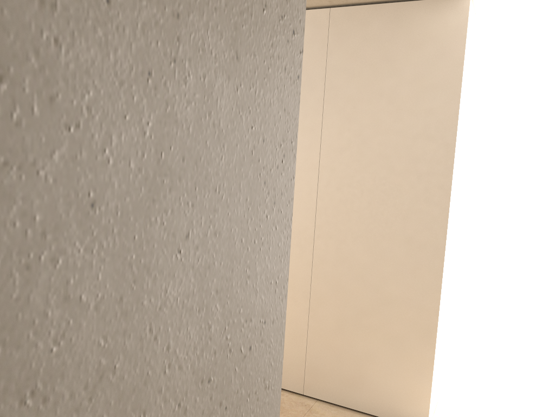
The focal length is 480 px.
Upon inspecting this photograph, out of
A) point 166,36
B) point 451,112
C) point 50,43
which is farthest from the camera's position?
point 451,112

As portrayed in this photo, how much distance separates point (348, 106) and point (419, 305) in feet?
4.12

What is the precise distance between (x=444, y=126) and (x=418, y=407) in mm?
1649

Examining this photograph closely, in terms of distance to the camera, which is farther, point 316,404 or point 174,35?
point 316,404

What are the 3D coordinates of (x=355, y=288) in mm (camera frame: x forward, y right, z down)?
(2976, 482, 495)

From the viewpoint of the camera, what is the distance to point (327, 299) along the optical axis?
306 centimetres

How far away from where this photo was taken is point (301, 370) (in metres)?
3.18

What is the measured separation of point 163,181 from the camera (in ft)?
1.03

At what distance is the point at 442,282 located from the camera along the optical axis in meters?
2.75

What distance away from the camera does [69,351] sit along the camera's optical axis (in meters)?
0.26

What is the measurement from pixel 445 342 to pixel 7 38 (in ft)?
11.3

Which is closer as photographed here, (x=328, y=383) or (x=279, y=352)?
(x=279, y=352)

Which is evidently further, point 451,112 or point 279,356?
point 451,112

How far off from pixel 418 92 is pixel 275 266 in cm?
249

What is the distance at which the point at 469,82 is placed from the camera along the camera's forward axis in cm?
297

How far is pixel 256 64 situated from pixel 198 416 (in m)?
0.29

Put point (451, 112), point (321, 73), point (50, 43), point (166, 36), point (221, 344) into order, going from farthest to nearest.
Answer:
point (321, 73), point (451, 112), point (221, 344), point (166, 36), point (50, 43)

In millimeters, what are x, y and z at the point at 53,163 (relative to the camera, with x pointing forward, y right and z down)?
(238, -111, -22)

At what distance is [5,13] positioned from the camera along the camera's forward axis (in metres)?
0.21

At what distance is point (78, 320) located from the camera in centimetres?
26

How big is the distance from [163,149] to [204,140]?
46 millimetres

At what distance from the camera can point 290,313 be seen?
3.19m

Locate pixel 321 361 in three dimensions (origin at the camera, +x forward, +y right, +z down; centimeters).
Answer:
(311, 28, 99)
